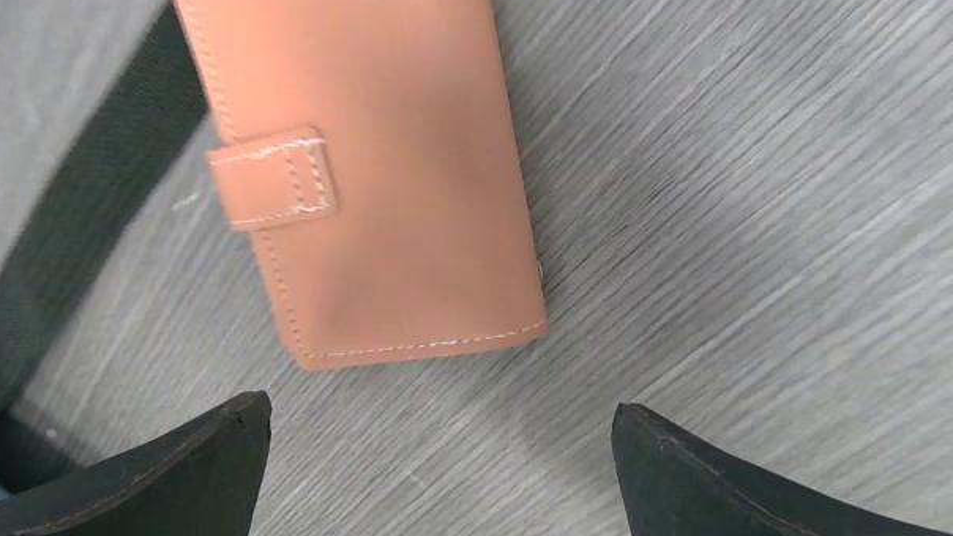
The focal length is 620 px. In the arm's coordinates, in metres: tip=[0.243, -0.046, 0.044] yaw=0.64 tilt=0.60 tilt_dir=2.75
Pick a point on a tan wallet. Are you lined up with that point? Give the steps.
Tan wallet: at (360, 161)
Spot straight below the gripper: (480, 356)
Error right in the picture ~ -0.023 m
Error up in the picture ~ 0.056 m
Picture right, in the arm's axes = (cos(yaw), sin(yaw)) = (cos(0.64), sin(0.64)) = (0.802, 0.597)
Picture up, in the arm's axes = (-sin(yaw), cos(yaw)) = (-0.597, 0.802)
Move = error right * picture right + error up * picture up = -0.023 * (0.802, 0.597) + 0.056 * (-0.597, 0.802) = (-0.052, 0.031) m
Goal = tip + move = (0.243, -0.046) + (-0.052, 0.031) = (0.191, -0.015) m
Length of the move = sqrt((-0.052)**2 + 0.031**2) = 0.061 m
Lined up (within 0.02 m)? 0.061 >= 0.02, so no
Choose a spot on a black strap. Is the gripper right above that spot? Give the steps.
Black strap: at (84, 224)
Spot straight below the gripper: (480, 356)
Error right in the picture ~ -0.135 m
Error up in the picture ~ 0.031 m
Picture right, in the arm's axes = (cos(yaw), sin(yaw)) = (cos(0.64), sin(0.64)) = (0.802, 0.597)
Picture up, in the arm's axes = (-sin(yaw), cos(yaw)) = (-0.597, 0.802)
Move = error right * picture right + error up * picture up = -0.135 * (0.802, 0.597) + 0.031 * (-0.597, 0.802) = (-0.127, -0.056) m
Goal = tip + move = (0.243, -0.046) + (-0.127, -0.056) = (0.116, -0.102) m
Length of the move = sqrt((-0.127)**2 + (-0.056)**2) = 0.139 m
Lined up (within 0.02 m)? 0.139 >= 0.02, so no
